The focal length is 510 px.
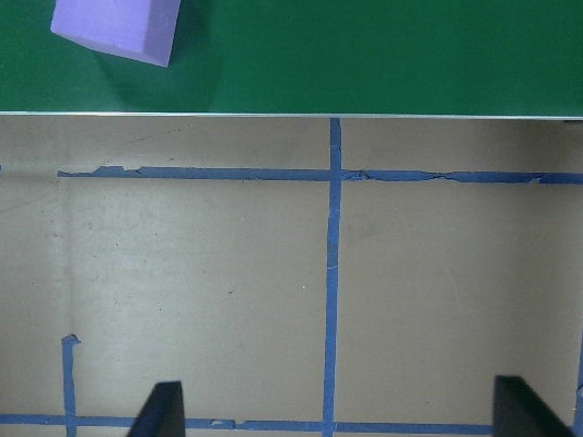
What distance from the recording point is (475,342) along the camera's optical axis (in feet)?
1.559

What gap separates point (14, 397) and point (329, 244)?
1.111ft

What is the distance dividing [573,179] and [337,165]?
0.214m

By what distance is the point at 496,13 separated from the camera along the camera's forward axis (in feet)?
1.194

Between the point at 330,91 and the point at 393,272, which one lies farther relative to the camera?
the point at 393,272

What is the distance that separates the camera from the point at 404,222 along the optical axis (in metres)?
0.461

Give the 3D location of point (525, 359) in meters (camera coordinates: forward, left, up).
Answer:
(0.476, -0.221, -0.134)

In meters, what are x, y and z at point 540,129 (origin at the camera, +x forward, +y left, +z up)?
(0.445, -0.222, 0.080)

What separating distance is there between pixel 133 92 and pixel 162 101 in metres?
0.022

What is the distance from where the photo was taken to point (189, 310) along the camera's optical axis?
1.569ft

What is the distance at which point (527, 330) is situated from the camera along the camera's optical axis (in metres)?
0.472

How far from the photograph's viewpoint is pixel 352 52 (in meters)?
0.369

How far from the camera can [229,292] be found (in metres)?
0.475

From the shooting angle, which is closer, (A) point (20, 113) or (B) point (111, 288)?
(A) point (20, 113)

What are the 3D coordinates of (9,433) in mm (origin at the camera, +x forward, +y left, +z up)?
(501, 276, -210)

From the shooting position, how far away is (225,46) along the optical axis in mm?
371

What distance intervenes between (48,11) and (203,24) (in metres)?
0.116

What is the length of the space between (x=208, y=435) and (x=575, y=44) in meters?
0.465

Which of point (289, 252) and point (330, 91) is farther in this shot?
point (289, 252)

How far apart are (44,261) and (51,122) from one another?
0.129 metres

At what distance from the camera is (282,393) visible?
19.20 inches
